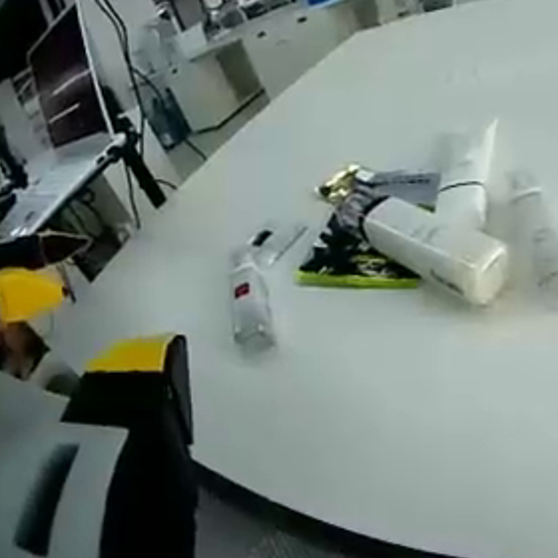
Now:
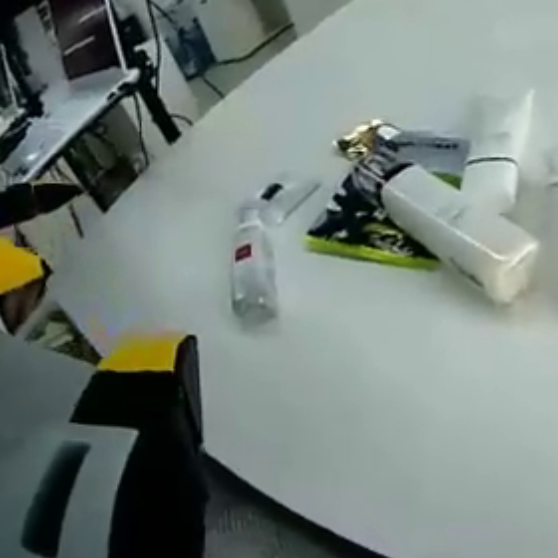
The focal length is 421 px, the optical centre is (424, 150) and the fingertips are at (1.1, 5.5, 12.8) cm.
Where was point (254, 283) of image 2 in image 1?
[253, 314]
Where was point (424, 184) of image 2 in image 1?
[401, 212]
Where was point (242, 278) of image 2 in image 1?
[241, 311]
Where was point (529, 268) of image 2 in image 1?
[502, 270]
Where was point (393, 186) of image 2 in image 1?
[373, 217]
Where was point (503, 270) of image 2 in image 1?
[478, 274]
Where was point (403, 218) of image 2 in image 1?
[384, 244]
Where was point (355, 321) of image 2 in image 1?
[349, 340]
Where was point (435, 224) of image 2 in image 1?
[413, 244]
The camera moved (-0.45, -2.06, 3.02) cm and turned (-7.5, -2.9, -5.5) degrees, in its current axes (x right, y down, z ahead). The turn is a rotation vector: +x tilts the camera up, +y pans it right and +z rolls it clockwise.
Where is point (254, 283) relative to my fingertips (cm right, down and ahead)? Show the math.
Same point in image 1: (253, 314)
Lens distortion: too large to triangulate
Depth ≈ 27.1 cm
Right of the camera ≈ -12.1 cm
Down from the camera ≈ 9.5 cm
Offset = (right, down, depth) - fingertips = (-12.1, 9.5, 27.1) - (1.1, 5.5, 12.8) = (-13.2, 4.0, 14.3) cm
Between the fingers? no
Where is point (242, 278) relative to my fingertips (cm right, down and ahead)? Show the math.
Same point in image 1: (241, 311)
Lens distortion: too large to triangulate
Depth ≈ 27.4 cm
Right of the camera ≈ -13.2 cm
Down from the camera ≈ 9.2 cm
Offset = (right, down, depth) - fingertips = (-13.2, 9.2, 27.4) - (1.1, 5.5, 12.8) = (-14.3, 3.7, 14.6) cm
Between the fingers? no
